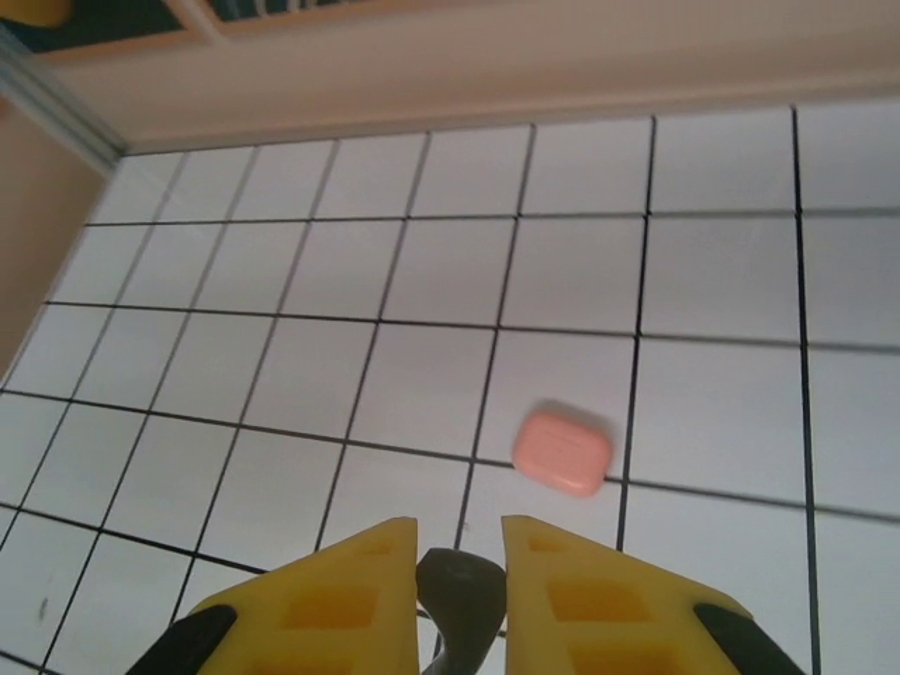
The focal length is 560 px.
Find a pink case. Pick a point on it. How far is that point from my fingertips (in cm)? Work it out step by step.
Where the fingertips would meet: pixel (461, 548), depth ~ 9.3 cm
Pink case: pixel (567, 456), depth ~ 34.0 cm
Forward = object depth - fingertip depth = 34.0 - 9.3 = 24.7 cm
Right of the fingertips ~ 7.0 cm
Down from the fingertips ~ 3.5 cm
Straight-line distance = sqrt(forward**2 + right**2 + down**2) = sqrt(24.7**2 + 7.0**2 + 3.5**2) = 25.9 cm
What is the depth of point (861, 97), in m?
0.404
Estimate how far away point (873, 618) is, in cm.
28.1
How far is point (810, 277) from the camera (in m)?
0.361
